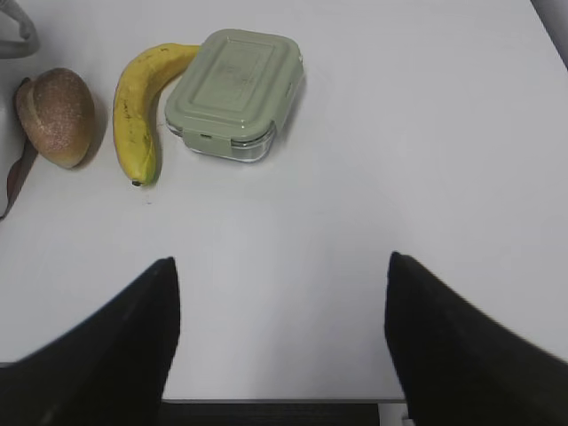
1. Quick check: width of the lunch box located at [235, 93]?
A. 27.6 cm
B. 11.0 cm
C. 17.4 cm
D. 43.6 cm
B.
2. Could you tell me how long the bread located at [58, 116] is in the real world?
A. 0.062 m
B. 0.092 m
B.
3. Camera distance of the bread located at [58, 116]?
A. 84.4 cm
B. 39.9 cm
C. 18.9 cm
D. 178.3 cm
B.
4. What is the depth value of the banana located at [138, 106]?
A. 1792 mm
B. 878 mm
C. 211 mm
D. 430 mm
D.
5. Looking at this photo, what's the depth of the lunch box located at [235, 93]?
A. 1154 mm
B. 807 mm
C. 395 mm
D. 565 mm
C.
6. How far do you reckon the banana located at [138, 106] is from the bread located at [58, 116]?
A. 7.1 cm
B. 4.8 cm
A.
